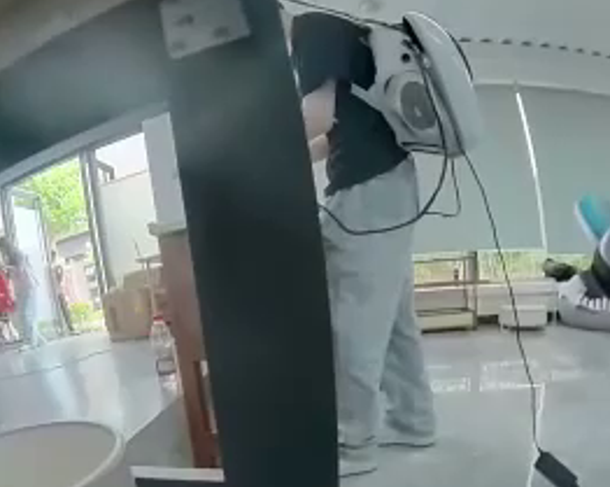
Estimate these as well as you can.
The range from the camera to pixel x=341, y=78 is 1011 millimetres.
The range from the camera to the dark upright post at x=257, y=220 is 178 millimetres.
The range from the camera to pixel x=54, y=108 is 190 millimetres.
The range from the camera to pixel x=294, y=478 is 166 millimetres.
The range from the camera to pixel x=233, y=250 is 178 millimetres.
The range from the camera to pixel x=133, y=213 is 4140 millimetres.
